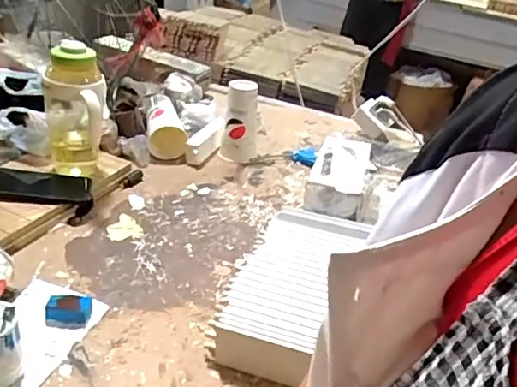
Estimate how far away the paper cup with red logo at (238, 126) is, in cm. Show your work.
Edges: (242, 79), (237, 163)
True span ≈ 18.6 cm
Apparent span = √((242 − 237)² + (163 − 79)²) = 84 px
Focal length ≈ 530 px
Depth = focal length × true span ÷ apparent span = 530 × 18.6 ÷ 84 = 117.4 cm
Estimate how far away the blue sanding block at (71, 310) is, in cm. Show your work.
Edges: (45, 311), (92, 311)
True span ≈ 6.3 cm
Apparent span = 92 − 45 = 47 px
Depth = focal length × true span ÷ apparent span = 530 × 6.3 ÷ 47 = 71.0 cm
